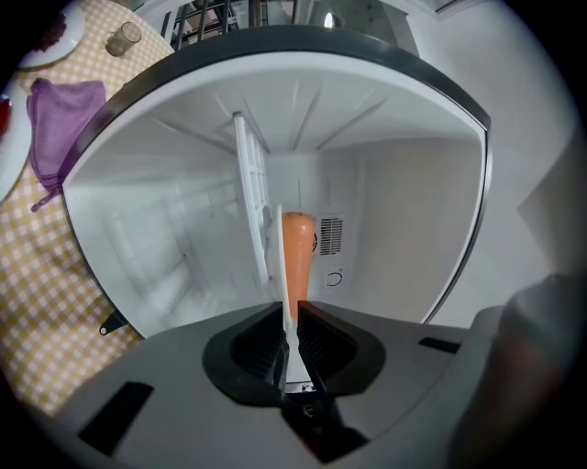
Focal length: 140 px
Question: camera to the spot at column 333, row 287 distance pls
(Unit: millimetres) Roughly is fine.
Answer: 324 millimetres.

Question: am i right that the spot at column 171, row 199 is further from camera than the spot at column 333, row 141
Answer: Yes.

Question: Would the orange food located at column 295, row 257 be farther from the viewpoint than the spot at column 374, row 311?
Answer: No.

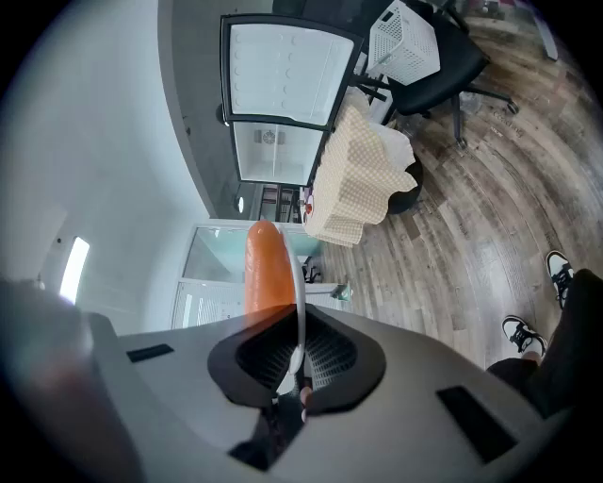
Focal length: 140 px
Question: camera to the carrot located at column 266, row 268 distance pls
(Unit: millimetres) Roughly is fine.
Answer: 113 millimetres.

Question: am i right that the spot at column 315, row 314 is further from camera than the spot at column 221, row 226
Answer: No.

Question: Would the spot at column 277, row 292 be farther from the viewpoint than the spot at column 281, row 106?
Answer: No.

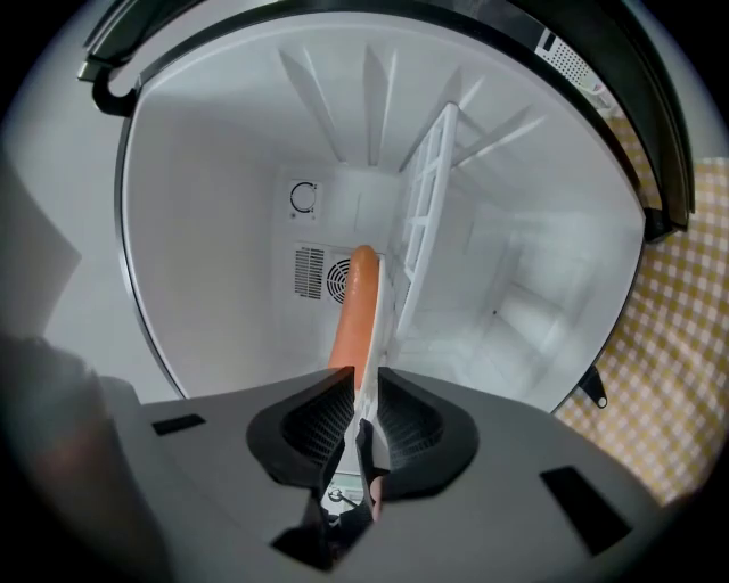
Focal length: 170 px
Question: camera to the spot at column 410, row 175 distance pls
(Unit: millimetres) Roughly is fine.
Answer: 144 millimetres.

